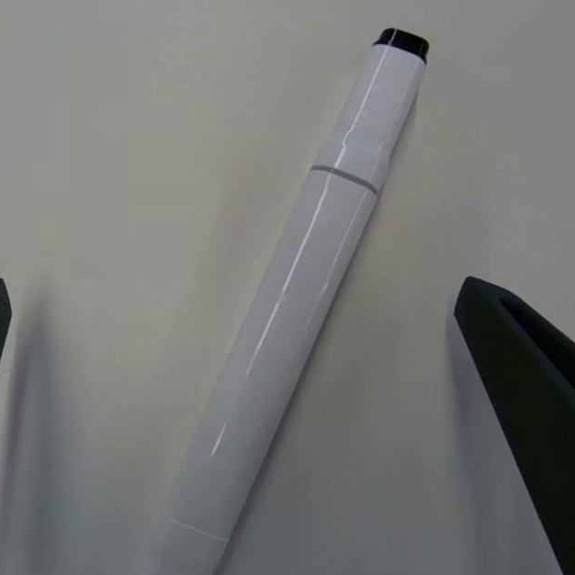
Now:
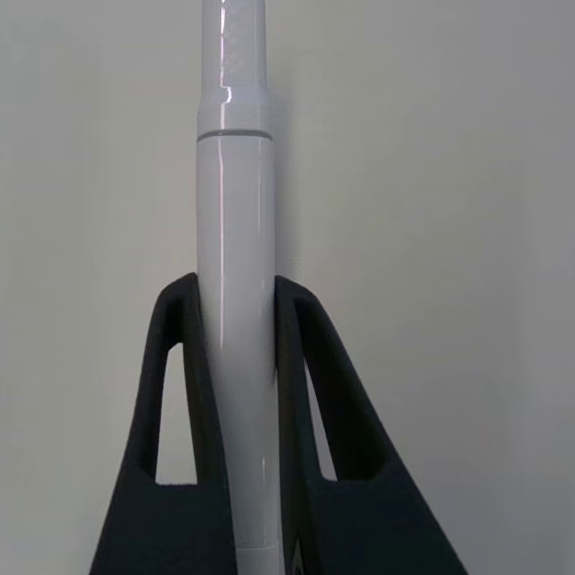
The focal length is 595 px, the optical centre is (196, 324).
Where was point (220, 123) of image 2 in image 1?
moved
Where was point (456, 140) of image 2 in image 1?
[364, 33]
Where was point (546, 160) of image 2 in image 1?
[460, 57]
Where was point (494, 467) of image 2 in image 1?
[396, 392]
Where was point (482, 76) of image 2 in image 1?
out of view
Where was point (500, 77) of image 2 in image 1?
out of view
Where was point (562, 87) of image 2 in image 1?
out of view
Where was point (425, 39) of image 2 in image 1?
out of view
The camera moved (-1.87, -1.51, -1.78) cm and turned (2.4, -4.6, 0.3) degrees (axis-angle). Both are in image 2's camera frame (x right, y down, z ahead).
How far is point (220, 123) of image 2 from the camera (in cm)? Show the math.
Same point in image 1: it moved, so can't triangulate
Depth by eye ≈ 12.5 cm
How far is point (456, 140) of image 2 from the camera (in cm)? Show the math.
Same point in image 1: (364, 33)
Lens distortion: small
Corrected for the turn = (364, 33) rotated by (-2.4, 4.6, -0.3) degrees = (412, 55)
Disparity in y = 55 - 140 = -85 px
Pixels from centre = 55 - 324 = -269 px
Depth = (focal length × move down - pixels from centre × move ahead) / disparity = (595 × (-1.51) - (-269) × (-1.78)) / (-85) = (-898.45 - 478.82) / (-85) = -1377.27 / (-85) = 16.2 cm
